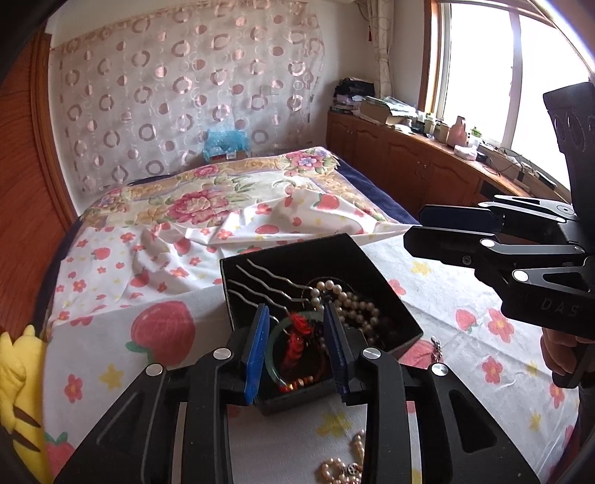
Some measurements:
<question>which of the point at (268, 235) and the point at (462, 127) does the camera see from farther away</question>
<answer>point at (462, 127)</answer>
<question>What's the camera depth reading for the black jewelry box at (290, 247)? Report lengths in mm.</question>
<answer>210</answer>
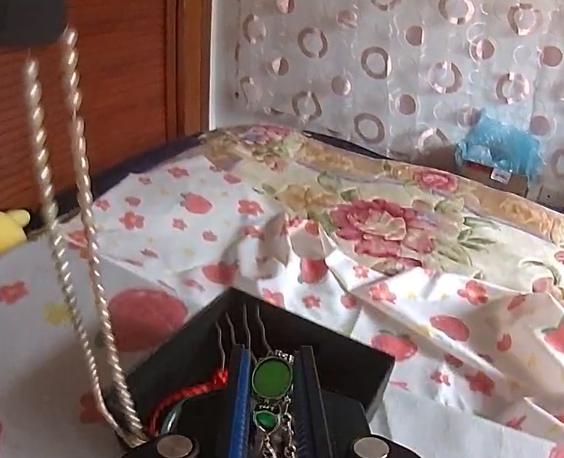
<question>which of the green-stone pendant at (272, 379) and the point at (130, 159) does the camera see from farther away</question>
<answer>point at (130, 159)</answer>
<question>What's the camera depth reading for the black box at (348, 365)? Report lengths in mm.</question>
<answer>276</answer>
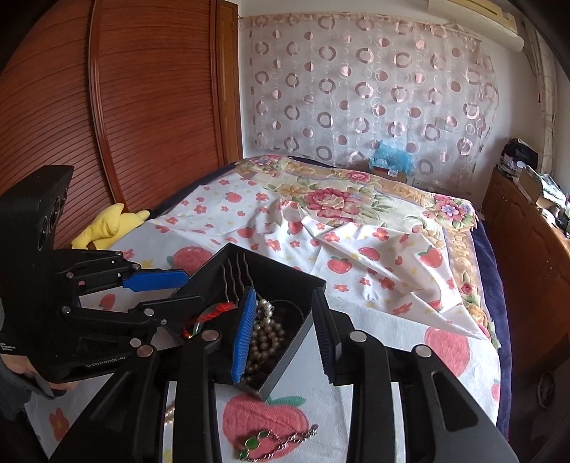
<question>which of the point at (181, 122) and the box at (281, 363) does the camera see from farther away</question>
<answer>point at (181, 122)</answer>
<question>What's the camera depth reading for the point at (233, 281)? Report lengths in mm.</question>
<answer>245</answer>
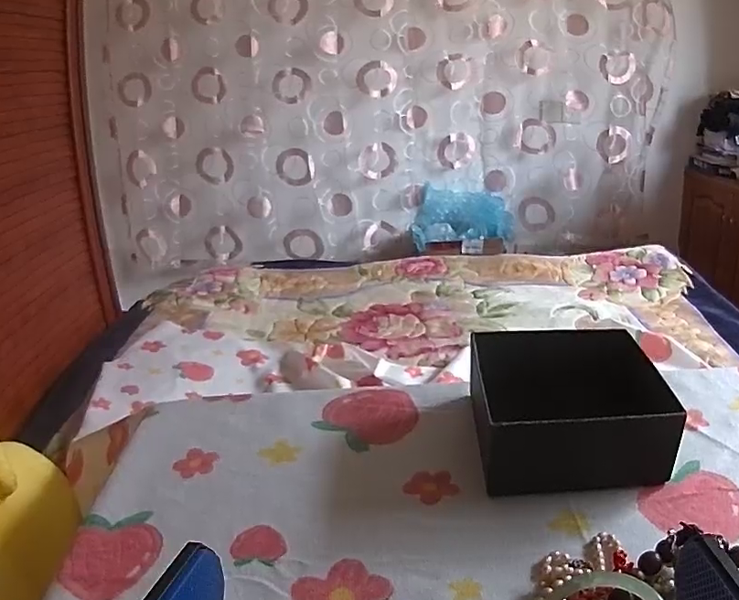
<question>which of the point at (4, 199) and the point at (424, 137) does the camera see from farther away</question>
<answer>point at (424, 137)</answer>
<question>What's the camera depth reading for the point at (80, 228)? Report lengths in mm.</question>
<answer>1212</answer>
